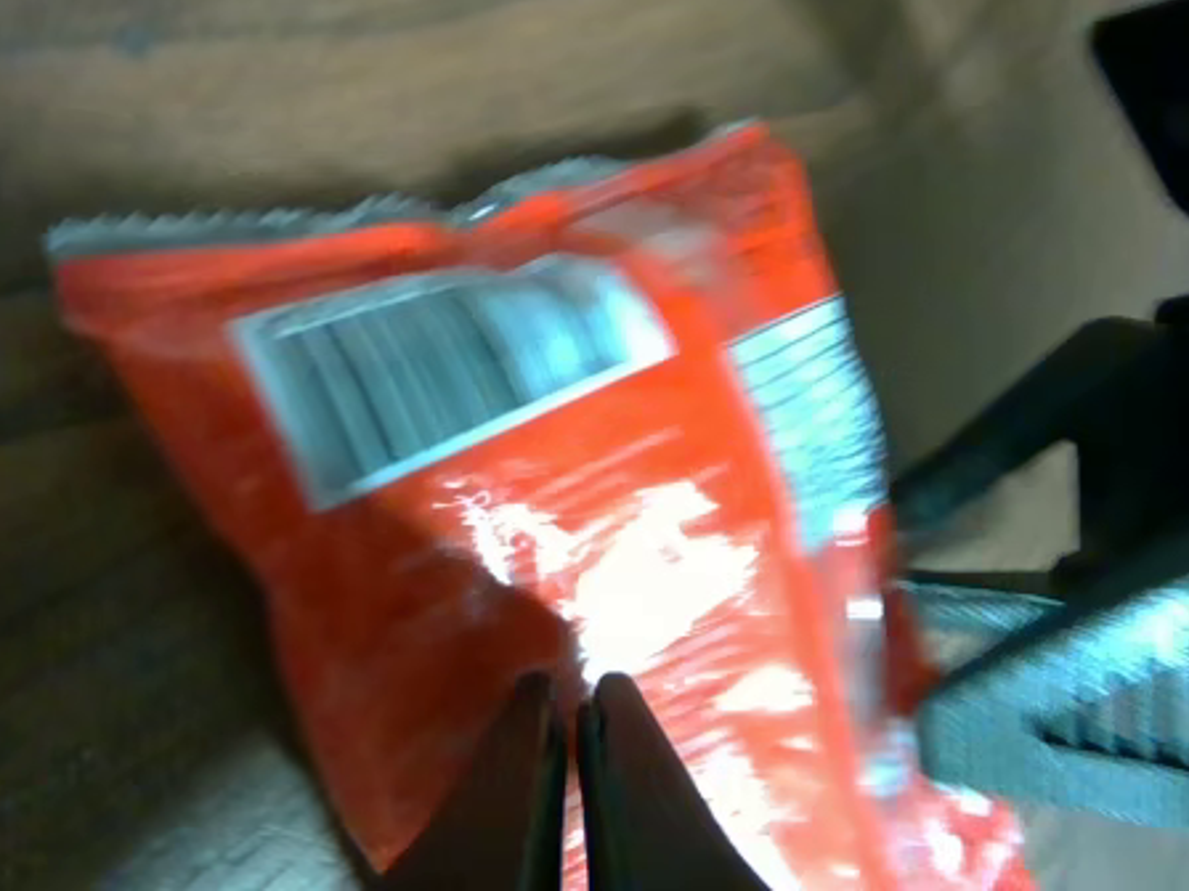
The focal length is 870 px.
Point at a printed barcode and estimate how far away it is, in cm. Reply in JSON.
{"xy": [407, 364], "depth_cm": 9.1}
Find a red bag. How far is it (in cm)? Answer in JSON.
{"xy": [508, 409], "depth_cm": 9.4}
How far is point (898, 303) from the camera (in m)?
0.20
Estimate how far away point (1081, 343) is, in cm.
16.7
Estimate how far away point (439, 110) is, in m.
0.12
